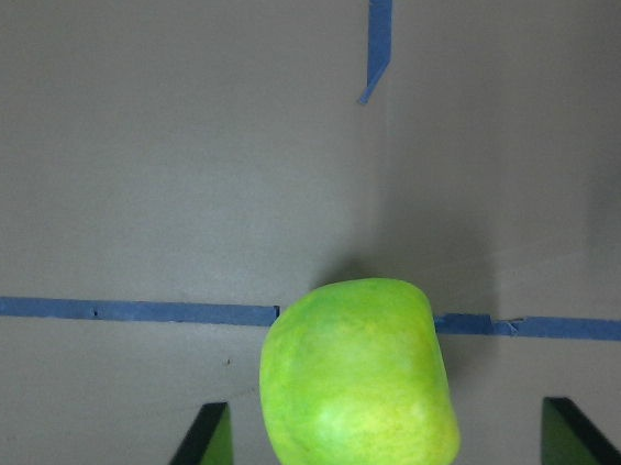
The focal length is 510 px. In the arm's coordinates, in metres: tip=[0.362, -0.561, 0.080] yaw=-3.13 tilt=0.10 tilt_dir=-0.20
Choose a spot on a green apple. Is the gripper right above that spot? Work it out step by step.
Green apple: pixel (358, 413)
Spot straight below the gripper: (383, 394)
Gap right in the image ≈ -0.008 m
Gap up in the image ≈ -0.006 m
Image right, in the arm's axes = (cos(yaw), sin(yaw)) = (cos(-3.13), sin(-3.13)) = (-1.000, -0.012)
Image up, in the arm's axes = (-sin(yaw), cos(yaw)) = (0.012, -1.000)
Move = gap right × image right + gap up × image up = -0.008 × (-1.000, -0.012) + (-0.006) × (0.012, -1.000) = (0.008, 0.006) m
Target = tip + move = (0.362, -0.561) + (0.008, 0.006) = (0.370, -0.555) m
Distance to move = √(0.008² + 0.006²) = 0.010 m
Lined up (within 0.02 m)? 0.010 < 0.02, so yes
